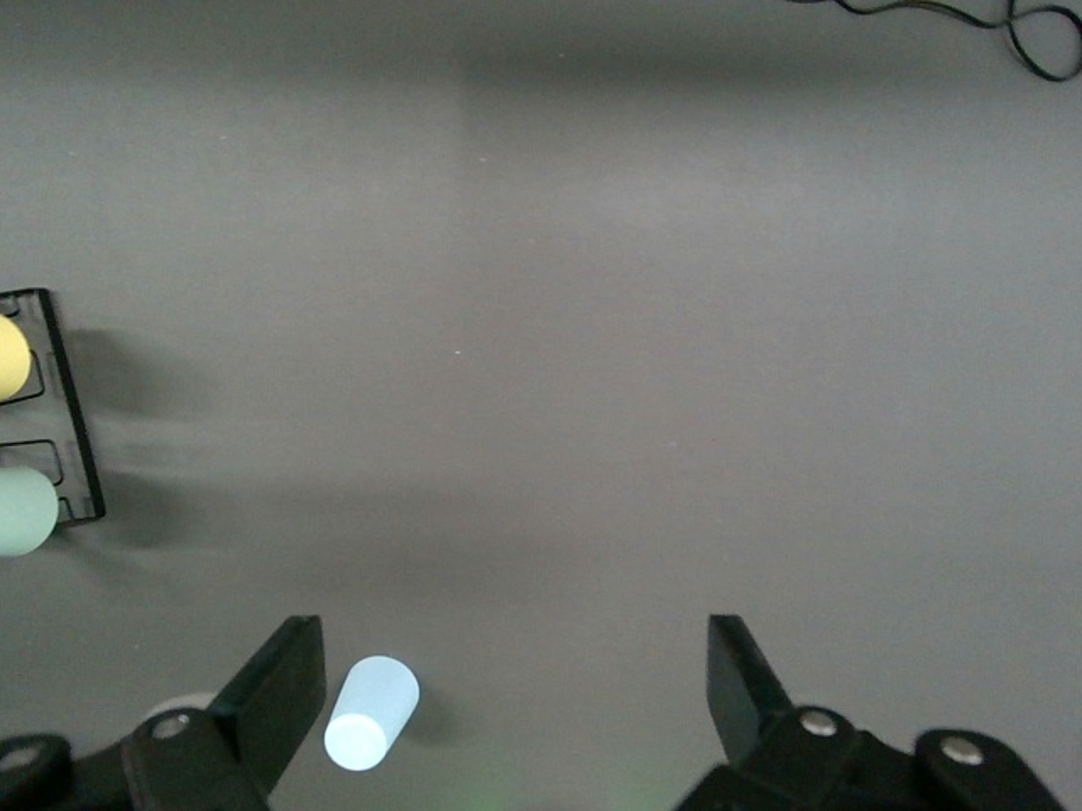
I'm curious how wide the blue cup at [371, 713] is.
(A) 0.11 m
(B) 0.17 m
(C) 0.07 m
C
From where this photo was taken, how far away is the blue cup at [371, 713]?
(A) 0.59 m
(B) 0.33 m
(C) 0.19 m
A
